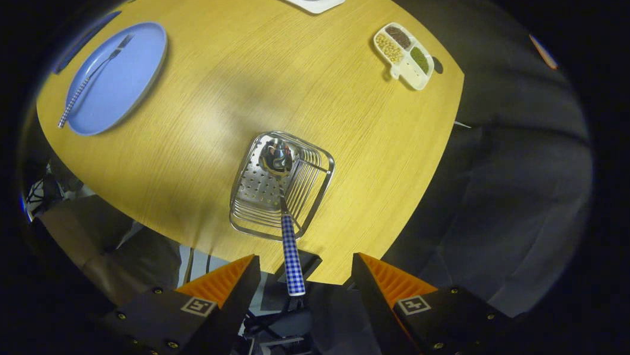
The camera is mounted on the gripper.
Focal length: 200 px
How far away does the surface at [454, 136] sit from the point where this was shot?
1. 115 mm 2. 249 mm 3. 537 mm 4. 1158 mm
3

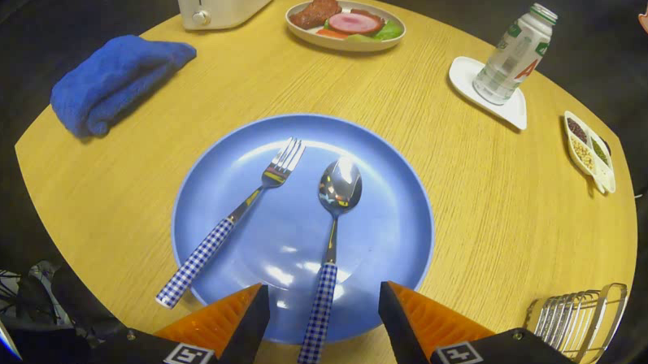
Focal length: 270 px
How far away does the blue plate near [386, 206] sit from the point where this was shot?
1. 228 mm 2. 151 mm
1

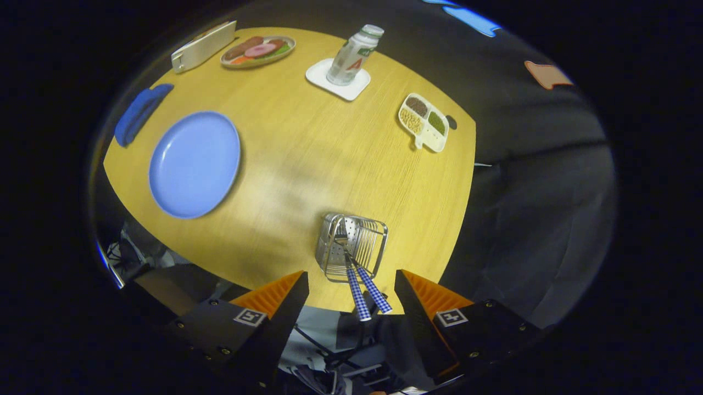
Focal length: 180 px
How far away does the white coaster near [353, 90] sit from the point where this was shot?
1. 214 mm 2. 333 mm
2

